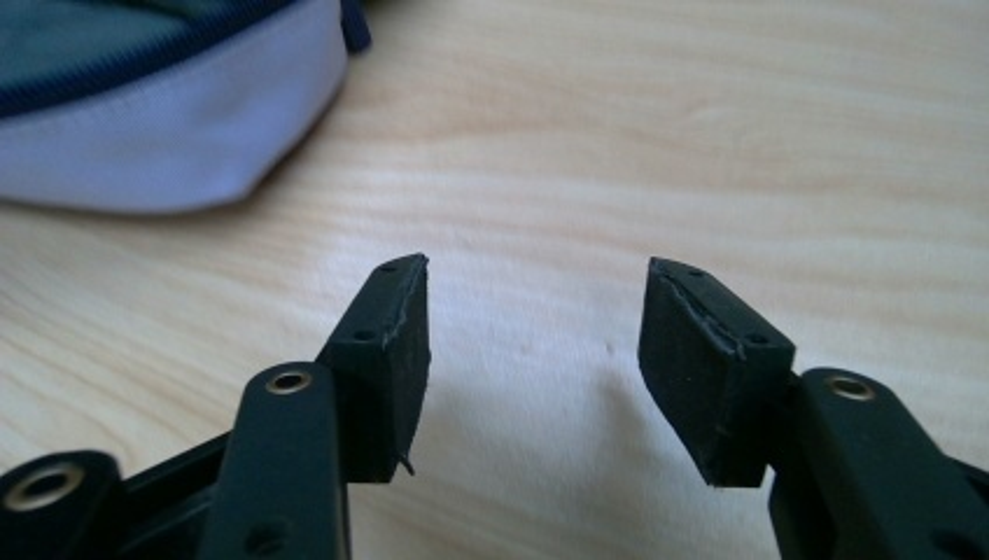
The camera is 4 inches above the work surface.
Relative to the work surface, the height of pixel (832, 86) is 0 inches.
